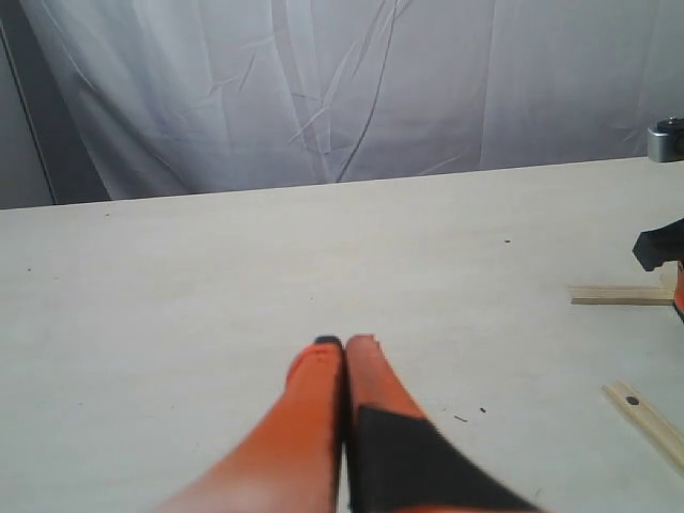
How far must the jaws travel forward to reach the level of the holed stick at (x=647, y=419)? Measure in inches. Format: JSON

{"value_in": 7.0}

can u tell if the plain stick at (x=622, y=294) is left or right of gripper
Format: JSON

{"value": "right"}

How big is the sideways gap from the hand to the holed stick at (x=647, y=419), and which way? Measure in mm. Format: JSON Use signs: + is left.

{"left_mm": -196}

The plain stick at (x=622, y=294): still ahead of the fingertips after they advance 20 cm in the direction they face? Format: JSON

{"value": true}

